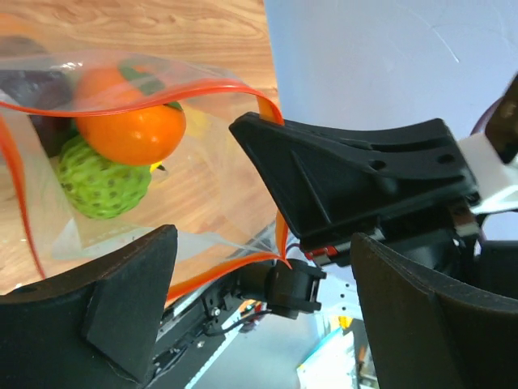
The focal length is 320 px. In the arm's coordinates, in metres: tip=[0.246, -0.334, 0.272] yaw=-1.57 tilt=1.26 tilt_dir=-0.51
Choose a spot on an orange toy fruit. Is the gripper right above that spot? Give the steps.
Orange toy fruit: at (141, 137)
Spot straight below the gripper: (32, 227)
Error right in the image ≈ 0.003 m
Error up in the image ≈ 0.064 m
Image right, in the arm's axes = (cos(yaw), sin(yaw)) = (cos(-1.57), sin(-1.57)) = (0.001, -1.000)
Image up, in the arm's axes = (-sin(yaw), cos(yaw)) = (1.000, 0.001)
Move = error right * image right + error up * image up = 0.003 * (0.001, -1.000) + 0.064 * (1.000, 0.001) = (0.064, -0.003) m
Goal = tip + move = (0.246, -0.334) + (0.064, -0.003) = (0.310, -0.337) m
Length of the move = sqrt(0.064^2 + (-0.003)^2) = 0.064 m
Lined up (within 0.02 m)? 0.064 >= 0.02, so no
